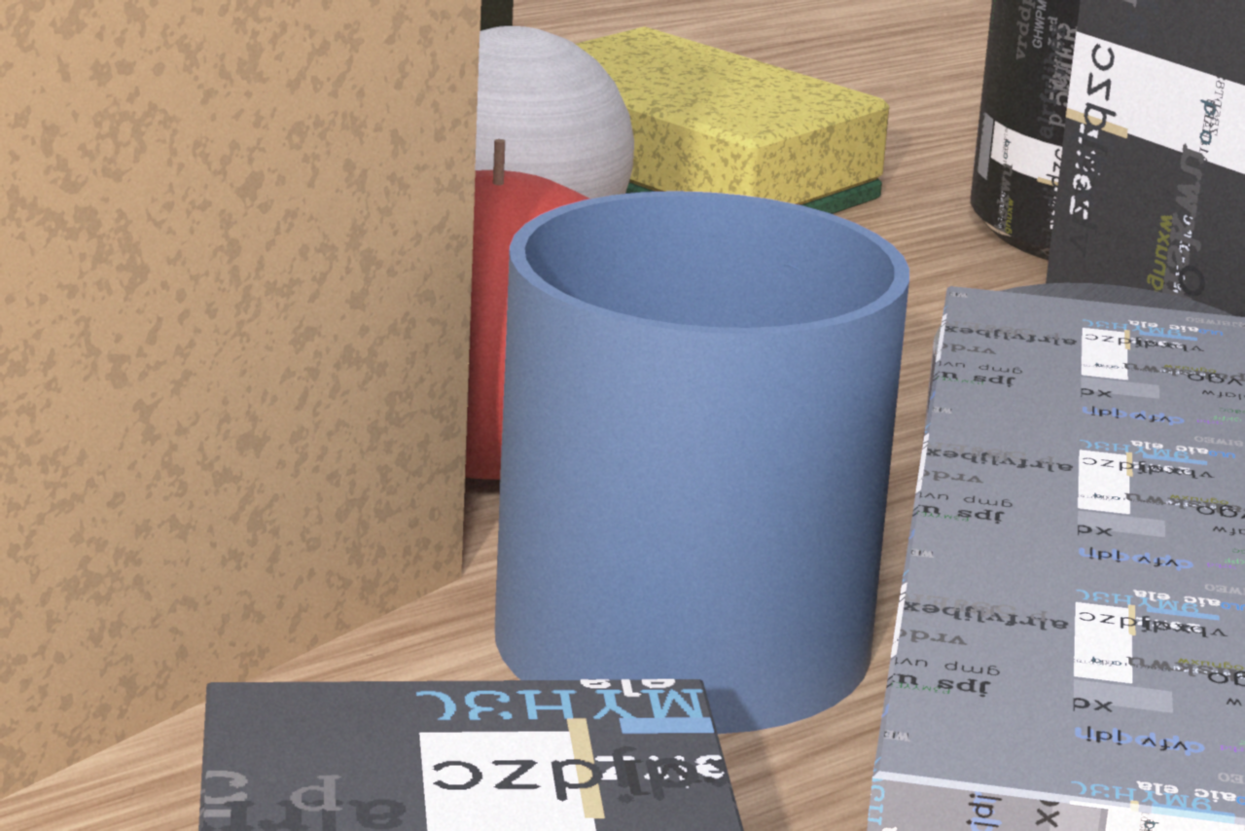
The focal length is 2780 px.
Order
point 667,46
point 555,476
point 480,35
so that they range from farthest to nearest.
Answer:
point 667,46 → point 480,35 → point 555,476

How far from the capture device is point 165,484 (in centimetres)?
52.0

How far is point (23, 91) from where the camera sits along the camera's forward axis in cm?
46.5

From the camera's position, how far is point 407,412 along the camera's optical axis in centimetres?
57.0

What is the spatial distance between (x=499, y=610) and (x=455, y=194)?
8.5 centimetres

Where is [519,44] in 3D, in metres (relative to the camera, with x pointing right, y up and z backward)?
(-0.027, 0.099, -0.744)

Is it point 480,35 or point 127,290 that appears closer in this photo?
point 127,290

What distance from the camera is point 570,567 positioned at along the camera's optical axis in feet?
1.774

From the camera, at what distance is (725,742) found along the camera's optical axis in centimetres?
54.3

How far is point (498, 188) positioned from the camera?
2.058 feet

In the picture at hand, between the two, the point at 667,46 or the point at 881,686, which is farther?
the point at 667,46

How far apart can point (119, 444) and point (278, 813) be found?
0.084m

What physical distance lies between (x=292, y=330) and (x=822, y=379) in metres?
0.102

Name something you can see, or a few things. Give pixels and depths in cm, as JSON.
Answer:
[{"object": "mug", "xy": [697, 448], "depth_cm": 52.1}]

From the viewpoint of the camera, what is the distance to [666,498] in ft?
1.725

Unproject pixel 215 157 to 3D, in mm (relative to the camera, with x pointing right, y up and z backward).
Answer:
(-74, 47, -505)

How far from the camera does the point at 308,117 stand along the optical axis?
52.1 cm

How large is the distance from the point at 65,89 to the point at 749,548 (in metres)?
0.155
